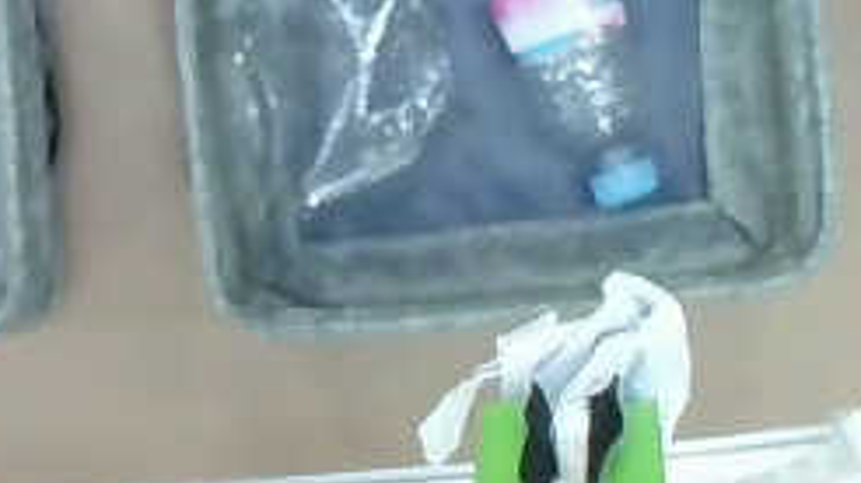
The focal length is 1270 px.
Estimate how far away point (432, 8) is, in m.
0.621
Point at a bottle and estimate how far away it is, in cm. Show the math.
Position in the image: (558, 5)
Edge pixels: (513, 54), (625, 16)
Size in pixels = sqrt((625 - 513)^2 + (54 - 16)^2) = 118 px
Real size ≈ 5.5 cm
Distance from the camera = focal length * real size / size in pixels = 1270 * 5.5 / 118 = 59.2 cm
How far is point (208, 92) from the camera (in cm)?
54.6
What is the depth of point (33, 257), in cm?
55.3
